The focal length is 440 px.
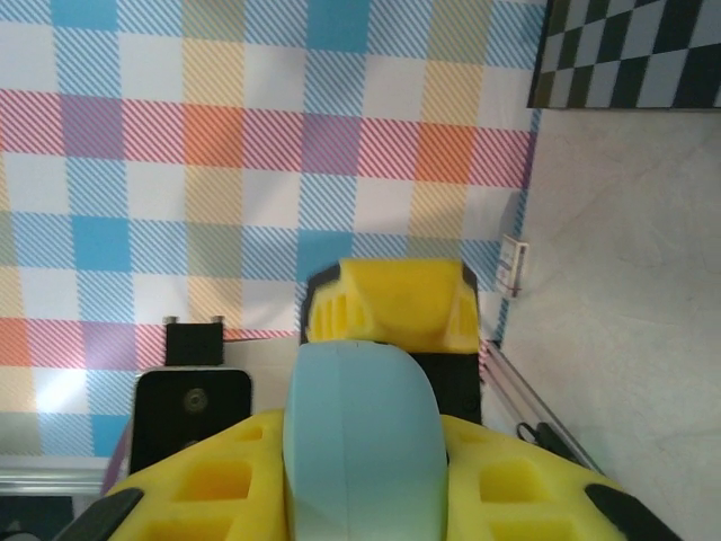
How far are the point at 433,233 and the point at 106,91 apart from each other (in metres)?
0.529

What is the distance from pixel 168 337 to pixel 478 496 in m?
0.136

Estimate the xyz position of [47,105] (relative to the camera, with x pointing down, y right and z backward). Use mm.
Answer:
(-240, -443, -632)

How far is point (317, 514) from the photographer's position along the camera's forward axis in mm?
69

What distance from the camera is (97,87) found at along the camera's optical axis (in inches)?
24.78

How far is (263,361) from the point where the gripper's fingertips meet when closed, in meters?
0.100

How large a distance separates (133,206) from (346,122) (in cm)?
35.0

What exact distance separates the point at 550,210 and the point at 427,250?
0.664 feet

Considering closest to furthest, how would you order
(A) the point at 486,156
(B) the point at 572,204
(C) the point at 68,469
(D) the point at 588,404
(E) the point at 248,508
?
(E) the point at 248,508 < (D) the point at 588,404 < (B) the point at 572,204 < (A) the point at 486,156 < (C) the point at 68,469

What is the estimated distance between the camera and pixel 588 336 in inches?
19.05

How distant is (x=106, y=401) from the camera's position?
760 millimetres

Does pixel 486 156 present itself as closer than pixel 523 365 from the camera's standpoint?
No

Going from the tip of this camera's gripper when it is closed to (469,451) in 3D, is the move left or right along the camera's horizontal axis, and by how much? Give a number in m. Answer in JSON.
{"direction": "right", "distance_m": 0.018}

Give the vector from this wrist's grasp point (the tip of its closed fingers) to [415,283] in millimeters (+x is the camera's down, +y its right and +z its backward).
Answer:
(-32, 14, -18)

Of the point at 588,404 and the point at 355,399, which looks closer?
the point at 355,399

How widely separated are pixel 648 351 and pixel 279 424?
1.376 ft

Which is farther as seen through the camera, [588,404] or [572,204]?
[572,204]

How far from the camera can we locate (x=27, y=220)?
0.674 meters

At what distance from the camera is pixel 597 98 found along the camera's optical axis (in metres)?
0.422

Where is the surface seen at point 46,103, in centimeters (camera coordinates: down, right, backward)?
(-24.3, -44.4, -63.1)

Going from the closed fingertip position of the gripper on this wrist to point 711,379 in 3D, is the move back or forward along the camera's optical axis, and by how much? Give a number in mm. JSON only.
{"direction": "forward", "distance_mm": 238}

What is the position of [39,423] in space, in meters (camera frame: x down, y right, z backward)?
(0.264, -0.550, -0.765)

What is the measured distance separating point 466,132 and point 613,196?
0.912ft

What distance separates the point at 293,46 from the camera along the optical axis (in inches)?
24.85

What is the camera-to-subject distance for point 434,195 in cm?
69.9

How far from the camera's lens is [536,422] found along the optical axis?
581mm

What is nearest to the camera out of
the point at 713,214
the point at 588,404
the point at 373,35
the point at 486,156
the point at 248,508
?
the point at 248,508
